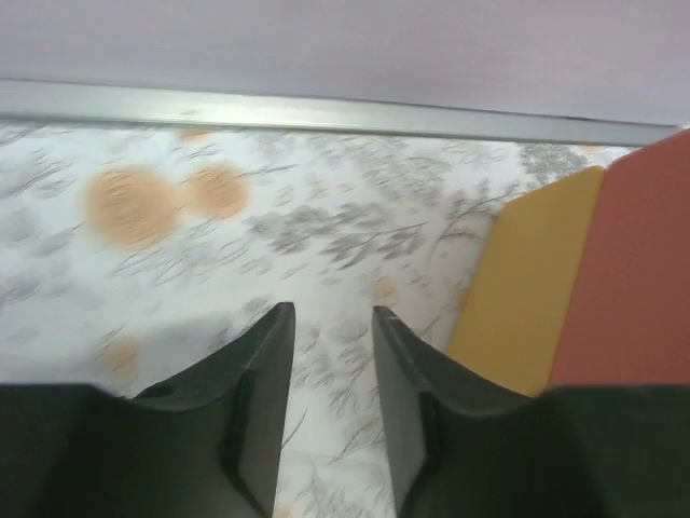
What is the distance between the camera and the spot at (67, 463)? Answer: 3.2 centimetres.
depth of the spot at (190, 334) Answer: 19.3 centimetres.
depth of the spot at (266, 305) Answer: 21.1 centimetres.
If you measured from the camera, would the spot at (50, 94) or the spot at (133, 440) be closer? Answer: The spot at (133, 440).
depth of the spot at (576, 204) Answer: 22.9 centimetres.
